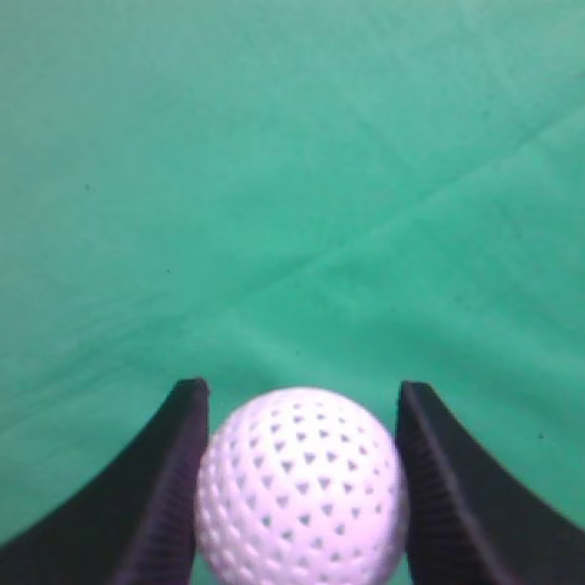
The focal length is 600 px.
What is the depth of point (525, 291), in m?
0.23
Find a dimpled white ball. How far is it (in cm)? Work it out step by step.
Pixel: (301, 488)
Endpoints: (198, 486), (402, 486)
Size in the image = 402 - 198 = 204 px
Physical size: about 3.4 cm
Distance = focal length * physical size / size in the image = 600 * 3.4 / 204 = 10.0 cm
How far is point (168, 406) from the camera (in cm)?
10.3
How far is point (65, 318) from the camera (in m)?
0.23
